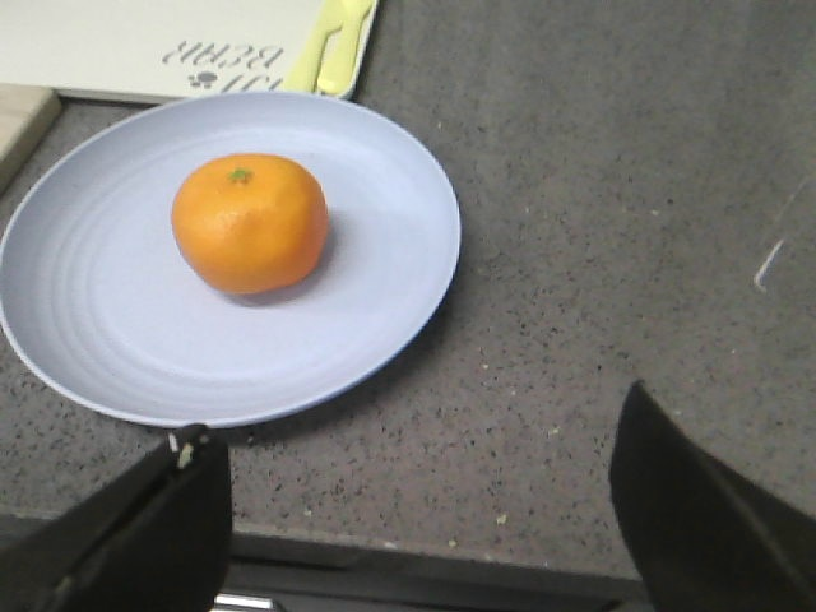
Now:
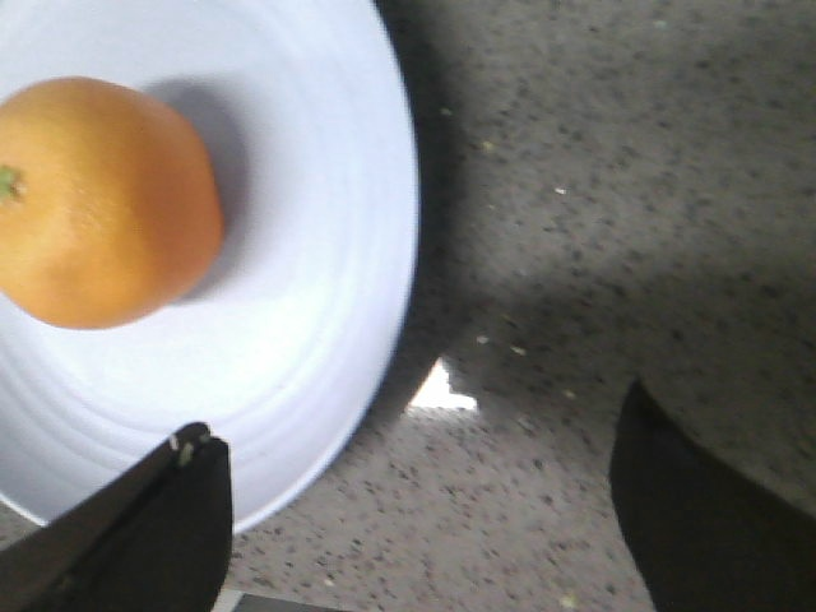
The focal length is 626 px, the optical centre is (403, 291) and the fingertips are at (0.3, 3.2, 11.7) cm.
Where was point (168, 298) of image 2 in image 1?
[277, 278]
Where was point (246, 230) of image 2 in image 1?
[325, 275]
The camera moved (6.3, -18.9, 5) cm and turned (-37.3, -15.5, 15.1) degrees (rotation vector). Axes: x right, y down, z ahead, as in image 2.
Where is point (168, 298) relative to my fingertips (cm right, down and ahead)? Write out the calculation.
In image 1: (277, 278)
Lens distortion: small
With the camera's turn undone = (277, 278) rotated by (37.3, 15.5, -15.1) degrees = (380, -176)
Parallax in y = -176 − 298 = -474 px
Pixels from centre = -176 − 291 = -467 px
Depth = (focal length × move down − pixels from centre × move ahead) ÷ parallax = (626 × (-18.9) − (-467) × 5) ÷ (-474) = (-11831.4 − (-2335)) ÷ (-474) = -9496.4 ÷ (-474) = 20.0 cm
Right of the camera = (x − centre x) × depth ÷ focal length = (168 − 403) × 20.0 ÷ 626 = -7.5 cm
Down from the camera = (y − centre y) × depth ÷ focal length = (298 − 291) × 20.0 ÷ 626 = 0.2 cm
From the fingertips = (right, down, depth) − fingertips = (-7.5, 0.2, 20.0) − (0.3, 3.2, 11.7) = (-7.8, -3.0, 8.3) cm
If I closed now, would that point be between the fingertips? no
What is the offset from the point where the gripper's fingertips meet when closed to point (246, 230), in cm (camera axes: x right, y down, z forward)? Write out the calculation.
In image 1: (325, 275)
Lens distortion: small
With the camera's turn undone = (325, 275) rotated by (37.3, 15.5, -15.1) degrees = (434, -205)
Parallax in y = -205 − 230 = -435 px
Pixels from centre = -205 − 291 = -496 px
Depth = (focal length × move down − pixels from centre × move ahead) ÷ parallax = (626 × (-18.9) − (-496) × 5) ÷ (-435) = (-11831.4 − (-2480)) ÷ (-435) = -9351.4 ÷ (-435) = 21.5 cm
Right of the camera = (x − centre x) × depth ÷ focal length = (246 − 403) × 21.5 ÷ 626 = -5.4 cm
Down from the camera = (y − centre y) × depth ÷ focal length = (230 − 291) × 21.5 ÷ 626 = -2.1 cm
From the fingertips = (right, down, depth) − fingertips = (-5.4, -2.1, 21.5) − (0.3, 3.2, 11.7) = (-5.7, -5.3, 9.8) cm
If I closed now, would that point be between the fingertips? no
